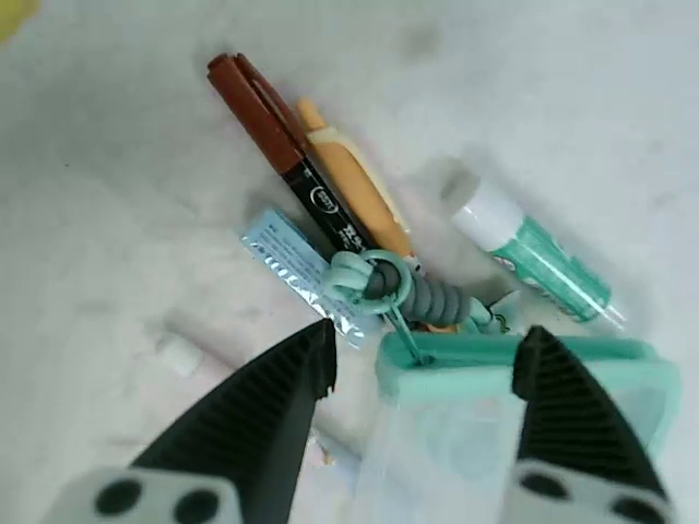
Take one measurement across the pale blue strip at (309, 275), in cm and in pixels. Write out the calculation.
Physical size ≈ 5.9 cm
Opposite edges: (253, 219), (367, 333)
Size in pixels = sqrt((367 - 253)^2 + (333 - 219)^2) = 161 px
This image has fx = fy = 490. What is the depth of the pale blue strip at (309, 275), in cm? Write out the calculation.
Depth = focal length * physical size / size in pixels = 490 * 5.9 / 161 = 18.0 cm
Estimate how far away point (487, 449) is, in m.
0.218
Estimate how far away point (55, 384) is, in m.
0.187
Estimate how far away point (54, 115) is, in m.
0.165
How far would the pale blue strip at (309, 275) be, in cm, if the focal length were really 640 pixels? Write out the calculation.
Depth = focal length * physical size / size in pixels = 640 * 5.9 / 161 = 23.5 cm
